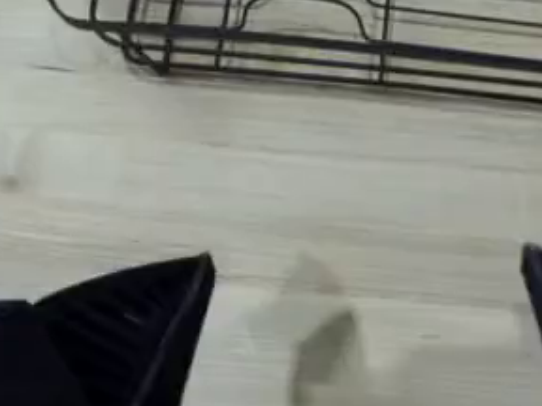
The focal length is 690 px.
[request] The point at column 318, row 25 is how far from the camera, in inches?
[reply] 19.0
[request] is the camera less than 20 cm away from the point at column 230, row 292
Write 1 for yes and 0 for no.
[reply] 0
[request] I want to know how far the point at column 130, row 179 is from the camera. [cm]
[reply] 46.8
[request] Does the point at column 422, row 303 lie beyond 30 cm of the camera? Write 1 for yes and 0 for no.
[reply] 1
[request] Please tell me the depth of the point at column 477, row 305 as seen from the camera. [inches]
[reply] 16.5
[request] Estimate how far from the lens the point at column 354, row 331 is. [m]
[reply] 0.425
